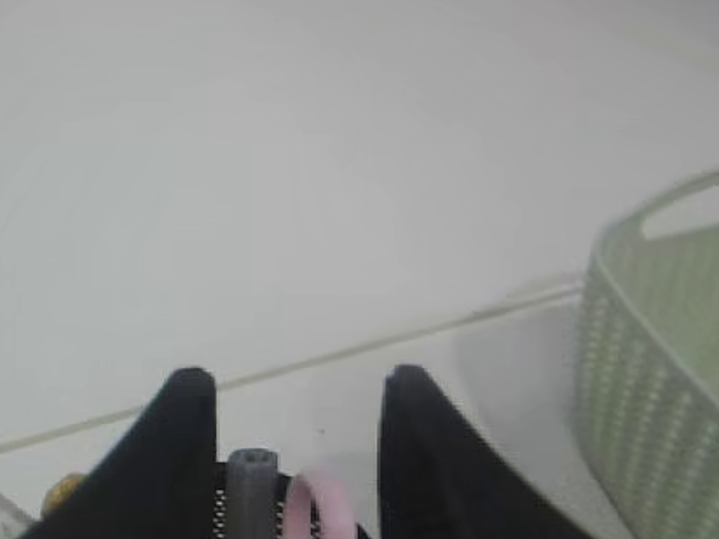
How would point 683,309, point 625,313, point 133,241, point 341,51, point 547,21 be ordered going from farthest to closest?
1. point 547,21
2. point 341,51
3. point 133,241
4. point 683,309
5. point 625,313

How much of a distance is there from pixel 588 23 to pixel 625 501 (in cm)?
49.3

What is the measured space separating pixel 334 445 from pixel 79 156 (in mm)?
257

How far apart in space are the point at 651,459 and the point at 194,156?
317 millimetres

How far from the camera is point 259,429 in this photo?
1.159 ft

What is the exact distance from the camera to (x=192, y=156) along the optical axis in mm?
510

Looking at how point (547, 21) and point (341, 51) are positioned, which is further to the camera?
point (547, 21)

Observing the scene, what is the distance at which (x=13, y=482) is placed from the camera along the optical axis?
322 millimetres

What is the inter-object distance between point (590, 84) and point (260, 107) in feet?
0.78

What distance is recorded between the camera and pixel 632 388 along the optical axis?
0.29 meters

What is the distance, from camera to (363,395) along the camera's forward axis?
37.4 centimetres

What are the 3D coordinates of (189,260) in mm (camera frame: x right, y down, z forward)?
(-87, -4, 433)

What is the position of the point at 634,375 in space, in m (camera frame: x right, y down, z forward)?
(0.088, 0.034, 0.291)

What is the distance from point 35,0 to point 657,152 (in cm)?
49.3

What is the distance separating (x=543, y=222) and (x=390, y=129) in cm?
12.4

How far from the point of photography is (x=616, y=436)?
1.030 ft

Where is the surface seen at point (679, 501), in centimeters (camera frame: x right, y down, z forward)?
(9.9, 7.1, 28.7)

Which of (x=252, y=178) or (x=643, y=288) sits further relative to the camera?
(x=252, y=178)

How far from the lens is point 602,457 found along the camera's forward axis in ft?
1.09

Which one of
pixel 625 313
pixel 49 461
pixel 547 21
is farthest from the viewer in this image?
pixel 547 21

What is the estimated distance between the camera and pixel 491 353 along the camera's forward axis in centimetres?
40.1

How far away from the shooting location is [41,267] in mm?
418

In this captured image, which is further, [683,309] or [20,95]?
[20,95]
